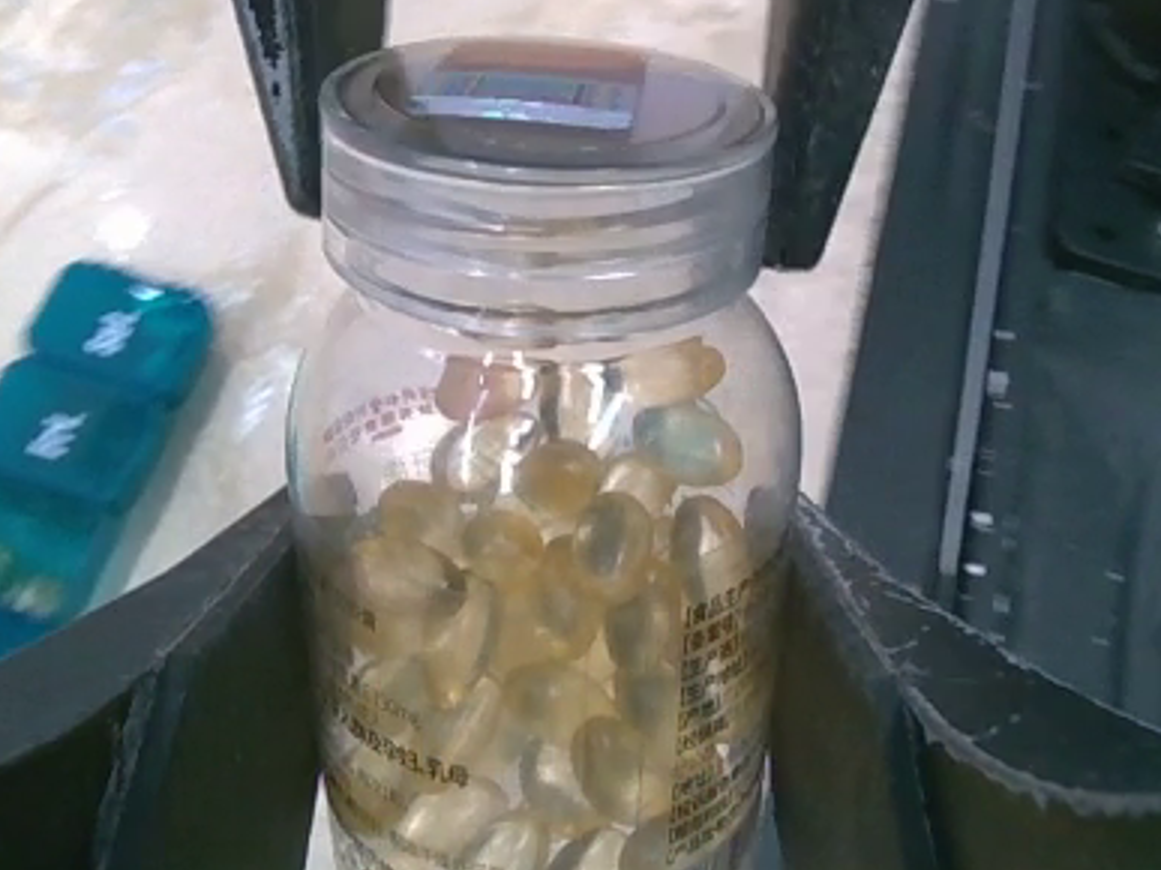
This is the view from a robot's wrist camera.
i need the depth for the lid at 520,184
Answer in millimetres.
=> 86
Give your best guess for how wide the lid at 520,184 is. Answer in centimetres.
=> 3.6
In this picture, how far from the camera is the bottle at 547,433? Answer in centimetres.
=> 9.5
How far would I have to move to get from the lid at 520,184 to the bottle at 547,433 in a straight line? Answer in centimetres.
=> 2.1
